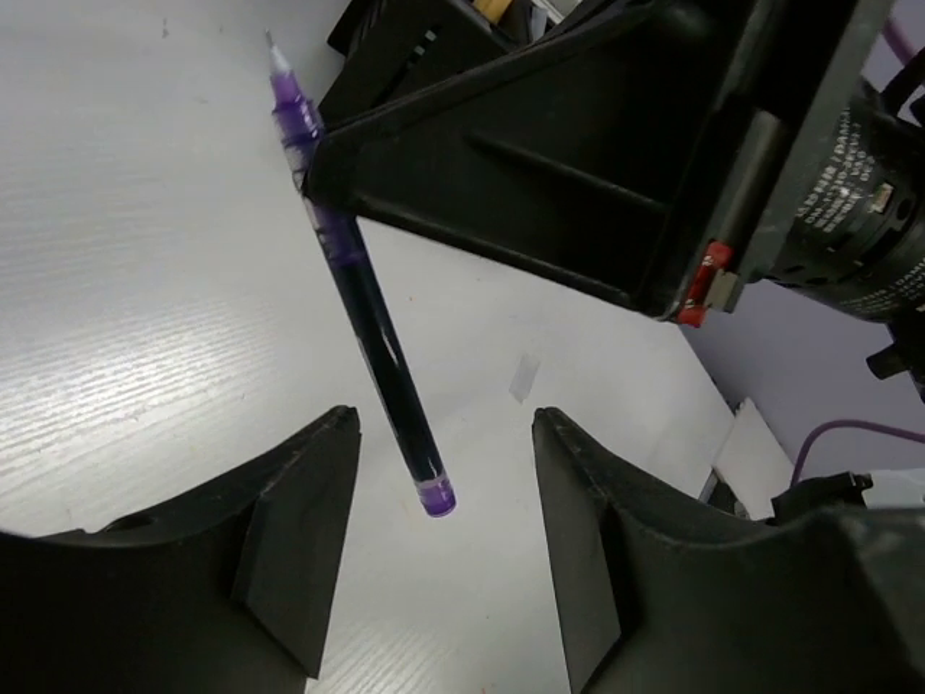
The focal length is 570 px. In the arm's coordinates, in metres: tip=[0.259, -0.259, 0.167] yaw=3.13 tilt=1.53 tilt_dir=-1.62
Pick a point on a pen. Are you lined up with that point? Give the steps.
Pen: pixel (297, 116)
Where the gripper would land if lowered vertically: (436, 422)
Error right in the picture ≈ -0.065 m
Error up in the picture ≈ 0.028 m
Picture right, in the arm's axes = (cos(yaw), sin(yaw)) = (cos(3.13), sin(3.13)) = (-1.000, 0.012)
Picture up, in the arm's axes = (-sin(yaw), cos(yaw)) = (-0.012, -1.000)
Move = error right * picture right + error up * picture up = -0.065 * (-1.000, 0.012) + 0.028 * (-0.012, -1.000) = (0.065, -0.029) m
Target = tip + move = (0.259, -0.259) + (0.065, -0.029) = (0.324, -0.288) m
Distance to move = sqrt(0.065^2 + (-0.029)^2) = 0.071 m
Lined up (within 0.02 m)? 0.071 >= 0.02, so no
